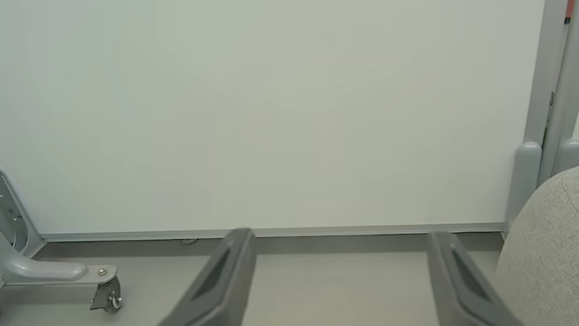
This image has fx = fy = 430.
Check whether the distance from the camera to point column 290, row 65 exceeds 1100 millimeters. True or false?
false
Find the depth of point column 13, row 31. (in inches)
30.4 inches
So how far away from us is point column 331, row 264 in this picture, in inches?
34.0 inches
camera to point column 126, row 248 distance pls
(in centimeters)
102.8 centimeters
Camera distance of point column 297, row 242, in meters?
0.948 meters
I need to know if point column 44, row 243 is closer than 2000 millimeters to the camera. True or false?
true
